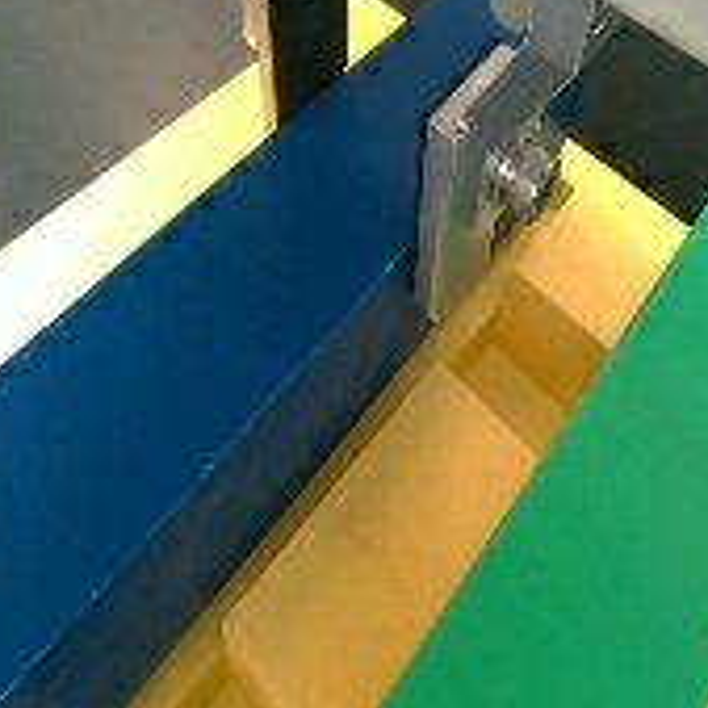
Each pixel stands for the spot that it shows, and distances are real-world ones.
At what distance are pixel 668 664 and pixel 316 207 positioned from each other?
9.4cm

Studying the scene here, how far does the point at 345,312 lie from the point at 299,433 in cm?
2.3

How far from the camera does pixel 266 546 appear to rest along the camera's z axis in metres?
0.145

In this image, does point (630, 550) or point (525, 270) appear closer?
point (630, 550)

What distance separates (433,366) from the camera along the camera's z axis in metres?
0.160

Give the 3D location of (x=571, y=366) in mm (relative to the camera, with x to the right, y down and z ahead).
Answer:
(59, 2, 178)

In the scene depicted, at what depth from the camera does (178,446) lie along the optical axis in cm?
11.6

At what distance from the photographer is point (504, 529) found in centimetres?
11.2

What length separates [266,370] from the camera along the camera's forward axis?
0.125 meters

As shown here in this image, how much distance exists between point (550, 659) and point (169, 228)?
0.098 metres

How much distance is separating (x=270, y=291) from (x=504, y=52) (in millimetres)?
57

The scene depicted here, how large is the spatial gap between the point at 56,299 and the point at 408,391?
90 millimetres

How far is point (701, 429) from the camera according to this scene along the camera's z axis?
12.4 cm

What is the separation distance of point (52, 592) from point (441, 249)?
86mm

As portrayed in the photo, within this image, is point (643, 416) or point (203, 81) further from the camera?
point (203, 81)

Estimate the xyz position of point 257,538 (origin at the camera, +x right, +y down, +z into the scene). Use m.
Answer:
(-0.021, 0.031, 0.144)

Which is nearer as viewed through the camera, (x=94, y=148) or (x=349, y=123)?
(x=349, y=123)

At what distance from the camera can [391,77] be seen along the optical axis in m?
0.169

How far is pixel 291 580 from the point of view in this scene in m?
0.134

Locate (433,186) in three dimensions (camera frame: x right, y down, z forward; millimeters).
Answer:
(15, -24, 126)

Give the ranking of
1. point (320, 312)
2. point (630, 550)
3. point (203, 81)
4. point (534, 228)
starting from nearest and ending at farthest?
point (630, 550) < point (320, 312) < point (534, 228) < point (203, 81)

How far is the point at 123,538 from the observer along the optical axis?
108mm

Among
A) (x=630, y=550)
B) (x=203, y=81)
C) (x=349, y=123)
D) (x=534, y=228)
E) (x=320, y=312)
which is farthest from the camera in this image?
(x=203, y=81)
